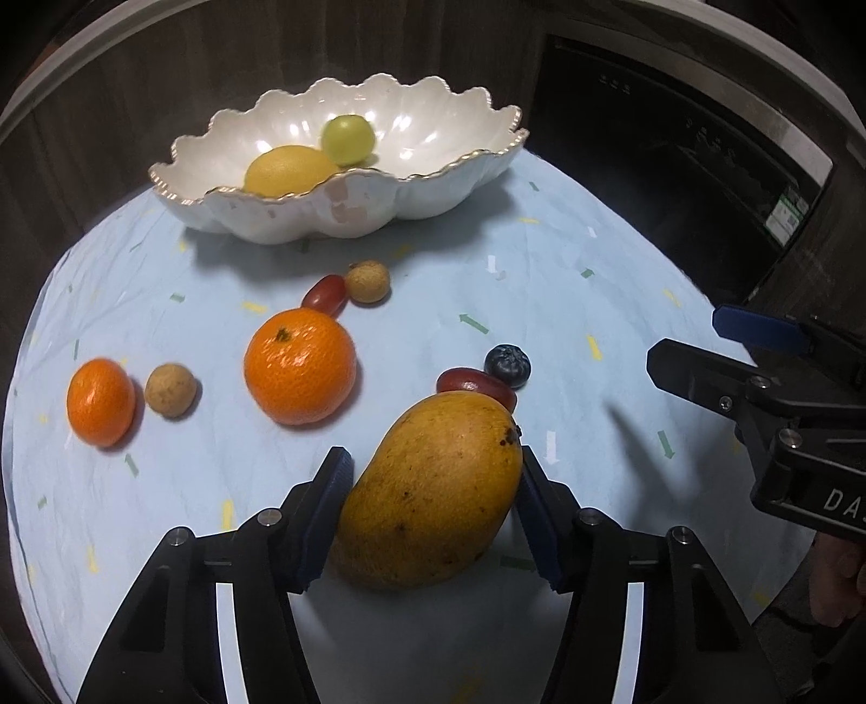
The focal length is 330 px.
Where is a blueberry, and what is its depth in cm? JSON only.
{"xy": [508, 365], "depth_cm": 14.0}
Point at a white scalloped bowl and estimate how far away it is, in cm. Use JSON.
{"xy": [433, 200], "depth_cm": 15.9}
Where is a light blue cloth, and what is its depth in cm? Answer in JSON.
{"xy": [541, 304], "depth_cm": 17.3}
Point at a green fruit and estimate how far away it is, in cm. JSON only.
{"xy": [347, 138], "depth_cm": 20.9}
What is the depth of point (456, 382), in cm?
13.1
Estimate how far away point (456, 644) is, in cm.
8.8
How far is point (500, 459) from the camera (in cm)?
9.5
